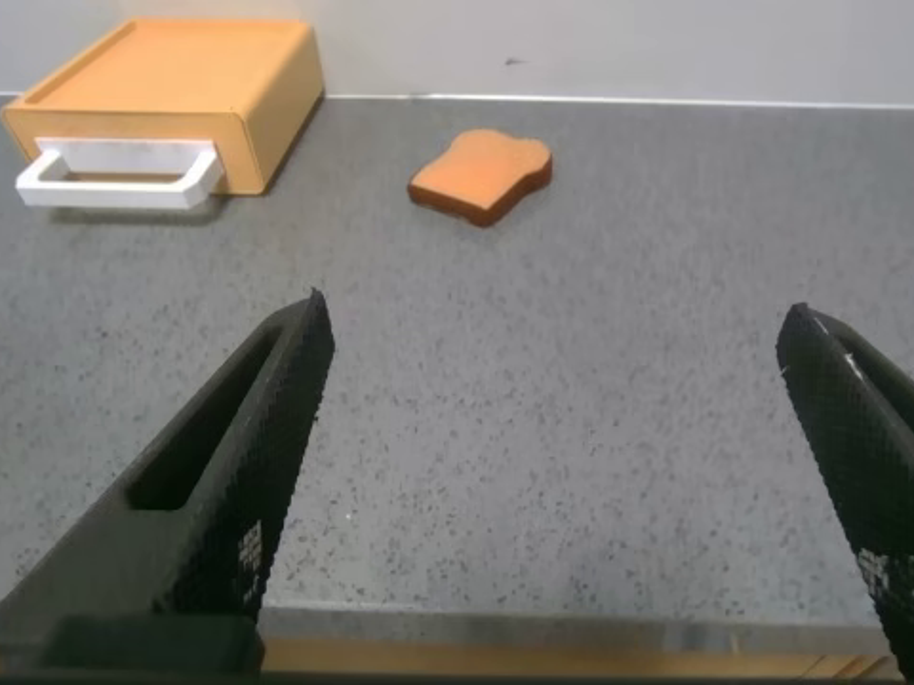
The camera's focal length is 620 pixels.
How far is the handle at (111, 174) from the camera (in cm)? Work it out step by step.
Physical size: about 15.4 cm
Endpoints: (21, 174), (221, 174)
Size in pixels = 221 - 21 = 200 px
Distance from the camera = focal length * physical size / size in pixels = 620 * 15.4 / 200 = 47.7 cm
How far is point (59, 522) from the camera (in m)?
0.32
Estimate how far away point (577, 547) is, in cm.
30.8
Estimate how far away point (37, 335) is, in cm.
41.6
